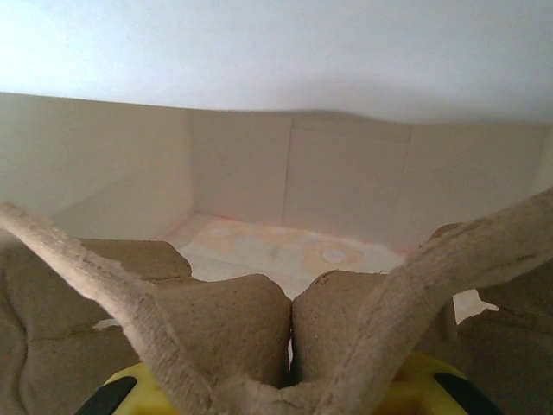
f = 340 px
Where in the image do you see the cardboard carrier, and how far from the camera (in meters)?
(217, 329), 0.07 m
